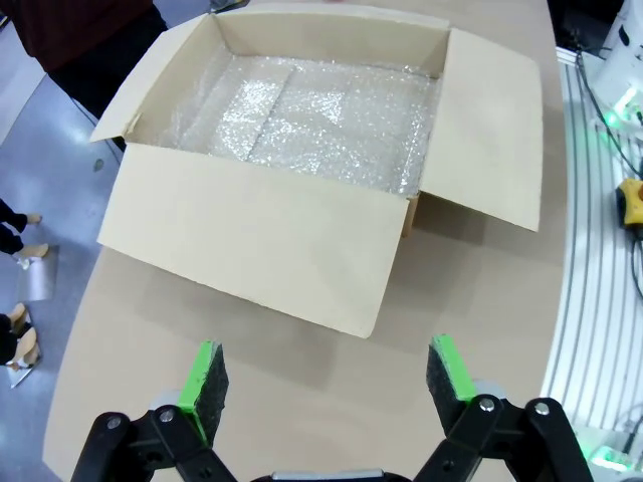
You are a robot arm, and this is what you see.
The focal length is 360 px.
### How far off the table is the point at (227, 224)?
8.7cm

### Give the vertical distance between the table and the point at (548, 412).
28.7cm

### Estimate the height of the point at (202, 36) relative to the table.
8.6cm

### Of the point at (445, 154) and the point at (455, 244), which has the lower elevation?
The point at (455, 244)

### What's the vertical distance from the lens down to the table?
38.8cm

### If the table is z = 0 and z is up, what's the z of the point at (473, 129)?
10.3cm

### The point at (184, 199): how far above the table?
8.9cm

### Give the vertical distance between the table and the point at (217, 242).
8.4cm

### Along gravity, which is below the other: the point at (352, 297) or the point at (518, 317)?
The point at (518, 317)

